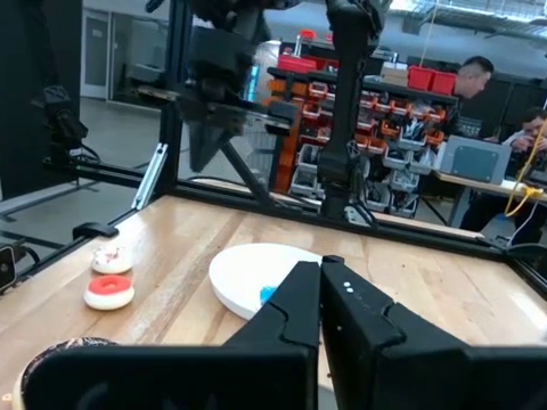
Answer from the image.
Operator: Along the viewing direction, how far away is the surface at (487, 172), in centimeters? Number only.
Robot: 212.4
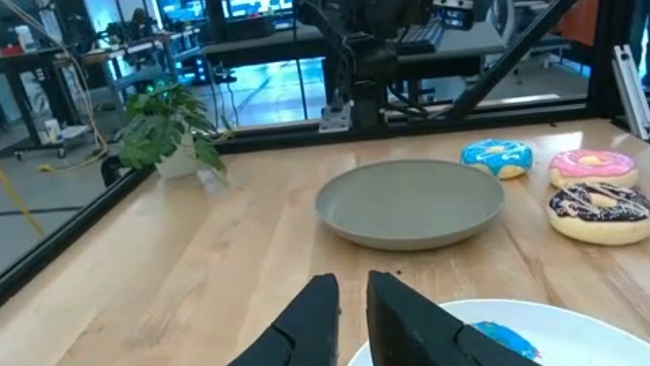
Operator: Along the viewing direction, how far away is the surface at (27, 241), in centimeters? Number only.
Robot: 235.4
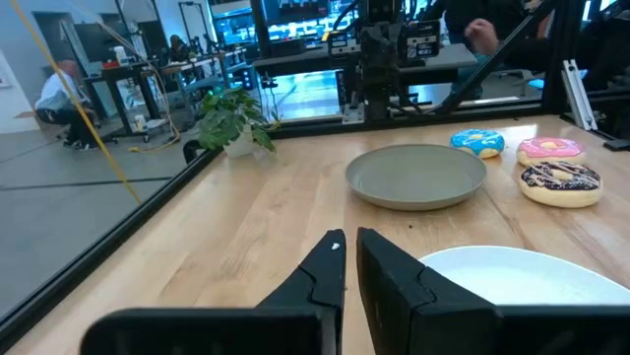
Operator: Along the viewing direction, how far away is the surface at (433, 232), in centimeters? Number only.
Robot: 36.0
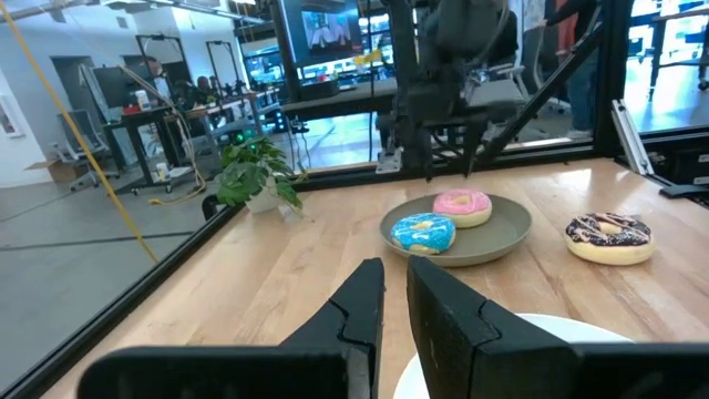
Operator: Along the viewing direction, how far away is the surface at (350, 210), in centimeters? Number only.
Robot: 63.8
